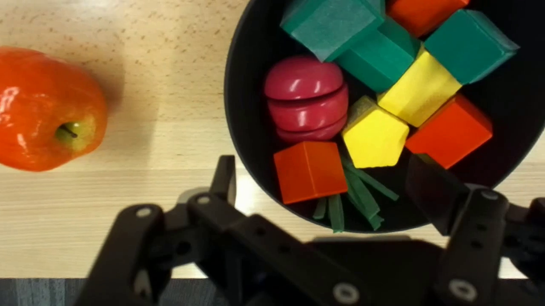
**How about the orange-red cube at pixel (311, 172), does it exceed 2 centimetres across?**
Yep.

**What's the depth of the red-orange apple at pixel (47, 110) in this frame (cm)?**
It's about 18.2 centimetres away.

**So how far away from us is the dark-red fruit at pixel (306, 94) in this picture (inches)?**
It's 7.2 inches away.

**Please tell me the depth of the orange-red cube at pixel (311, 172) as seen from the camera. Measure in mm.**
Around 189 millimetres.

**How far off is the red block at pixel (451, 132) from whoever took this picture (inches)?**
7.5 inches.

